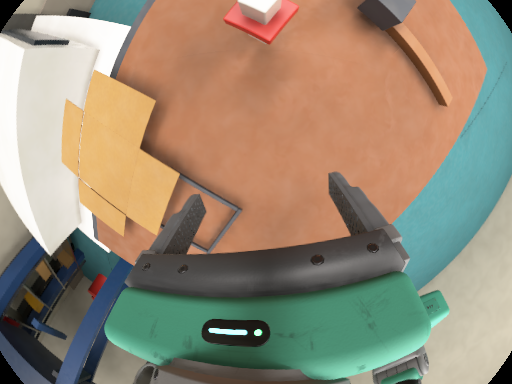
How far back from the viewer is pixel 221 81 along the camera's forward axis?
23.9cm

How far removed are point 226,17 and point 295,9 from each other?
0.07 metres

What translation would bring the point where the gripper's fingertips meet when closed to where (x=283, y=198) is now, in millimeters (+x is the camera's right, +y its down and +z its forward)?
(44, 11, 180)

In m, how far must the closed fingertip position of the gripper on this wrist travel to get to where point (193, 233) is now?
0.07

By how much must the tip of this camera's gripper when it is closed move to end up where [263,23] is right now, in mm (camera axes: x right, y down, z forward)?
(1, -158, -35)

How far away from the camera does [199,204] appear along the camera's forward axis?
15.3 centimetres

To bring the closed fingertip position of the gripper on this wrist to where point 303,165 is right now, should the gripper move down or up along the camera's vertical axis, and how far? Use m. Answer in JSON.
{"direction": "up", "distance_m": 0.046}

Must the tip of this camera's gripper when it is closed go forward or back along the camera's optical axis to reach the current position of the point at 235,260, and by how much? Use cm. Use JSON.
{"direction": "back", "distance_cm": 8.9}

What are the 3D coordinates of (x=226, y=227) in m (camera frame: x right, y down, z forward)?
(-0.059, 0.070, 0.353)

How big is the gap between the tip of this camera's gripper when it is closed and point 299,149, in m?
0.16

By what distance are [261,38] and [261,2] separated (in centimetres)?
4.2

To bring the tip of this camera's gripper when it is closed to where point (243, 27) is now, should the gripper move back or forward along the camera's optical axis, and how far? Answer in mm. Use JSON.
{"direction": "back", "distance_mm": 30}

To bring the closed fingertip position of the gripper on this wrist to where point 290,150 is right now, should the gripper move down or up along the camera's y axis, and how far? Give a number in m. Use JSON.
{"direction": "up", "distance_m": 0.069}

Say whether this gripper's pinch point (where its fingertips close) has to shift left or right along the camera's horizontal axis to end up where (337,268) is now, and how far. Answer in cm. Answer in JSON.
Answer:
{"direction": "right", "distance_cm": 1.9}

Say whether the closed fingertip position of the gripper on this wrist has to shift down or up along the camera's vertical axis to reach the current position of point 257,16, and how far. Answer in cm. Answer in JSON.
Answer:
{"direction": "up", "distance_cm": 15.6}

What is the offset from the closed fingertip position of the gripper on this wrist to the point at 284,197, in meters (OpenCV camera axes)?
(0.046, 0.009, 0.179)

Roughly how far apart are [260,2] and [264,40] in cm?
4.4

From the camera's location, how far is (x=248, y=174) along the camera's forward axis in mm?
313

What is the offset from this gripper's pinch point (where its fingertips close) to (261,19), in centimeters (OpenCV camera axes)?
(-0.1, -15.5, -4.2)

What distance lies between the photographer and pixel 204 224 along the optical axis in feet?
1.23
